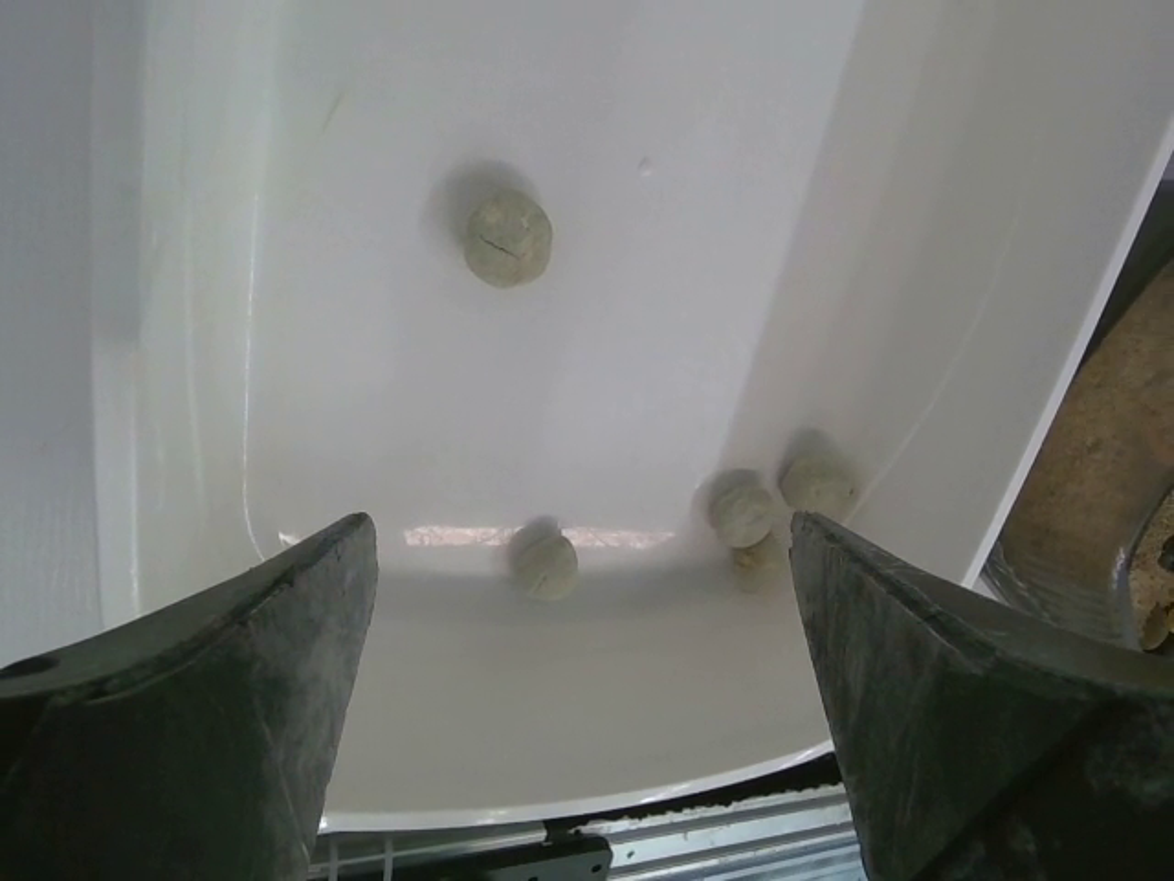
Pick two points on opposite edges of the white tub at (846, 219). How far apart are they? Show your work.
Real size ≈ 36.9 cm
Opposite edges: (66, 414), (1050, 414)
Size in pixels = 1050 − 66 = 984 px
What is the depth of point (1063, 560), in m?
0.336
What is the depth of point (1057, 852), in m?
0.069
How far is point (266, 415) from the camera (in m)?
0.261
